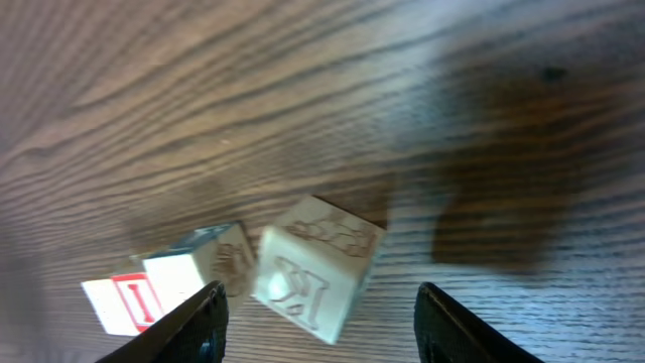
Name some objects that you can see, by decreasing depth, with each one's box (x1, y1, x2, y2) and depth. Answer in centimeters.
1. wooden block: [82, 258, 163, 336], 14.7 cm
2. wooden block: [143, 223, 256, 314], 12.8 cm
3. wooden block: [254, 197, 385, 344], 9.3 cm

